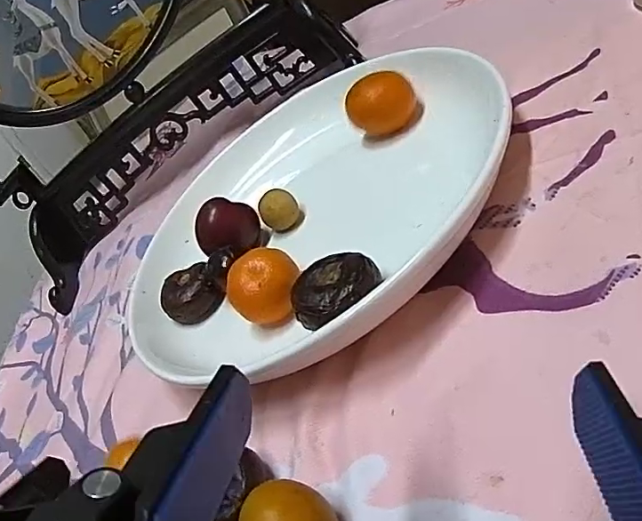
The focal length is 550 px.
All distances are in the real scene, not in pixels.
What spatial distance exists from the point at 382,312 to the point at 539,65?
0.651 feet

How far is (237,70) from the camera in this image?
48.9cm

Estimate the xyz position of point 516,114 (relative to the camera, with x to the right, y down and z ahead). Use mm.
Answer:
(107, -81, 282)

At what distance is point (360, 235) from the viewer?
28.8cm

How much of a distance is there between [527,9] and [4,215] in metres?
1.374

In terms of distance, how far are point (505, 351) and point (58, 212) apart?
50.7cm

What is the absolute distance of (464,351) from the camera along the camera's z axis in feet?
0.673

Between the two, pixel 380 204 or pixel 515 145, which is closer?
pixel 515 145

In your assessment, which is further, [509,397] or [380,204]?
[380,204]

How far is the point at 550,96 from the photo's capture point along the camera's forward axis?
0.274 m

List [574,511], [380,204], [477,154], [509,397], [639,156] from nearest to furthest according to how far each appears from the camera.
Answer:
[574,511], [509,397], [639,156], [477,154], [380,204]

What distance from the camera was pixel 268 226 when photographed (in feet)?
1.083

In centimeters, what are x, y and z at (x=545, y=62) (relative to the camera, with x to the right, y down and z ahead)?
(13.5, -12.2, 30.0)

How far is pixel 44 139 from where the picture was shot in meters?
1.398

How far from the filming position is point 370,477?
0.635ft

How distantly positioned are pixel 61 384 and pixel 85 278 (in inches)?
6.17

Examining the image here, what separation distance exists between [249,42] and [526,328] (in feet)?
1.269

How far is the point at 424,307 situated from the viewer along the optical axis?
234 mm

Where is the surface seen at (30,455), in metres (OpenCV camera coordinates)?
(-0.239, 0.156, 0.377)

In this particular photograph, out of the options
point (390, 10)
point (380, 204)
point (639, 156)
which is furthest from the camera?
point (390, 10)

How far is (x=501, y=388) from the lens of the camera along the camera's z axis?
184 mm

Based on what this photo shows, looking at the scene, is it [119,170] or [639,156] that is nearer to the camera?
[639,156]

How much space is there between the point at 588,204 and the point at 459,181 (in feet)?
0.237
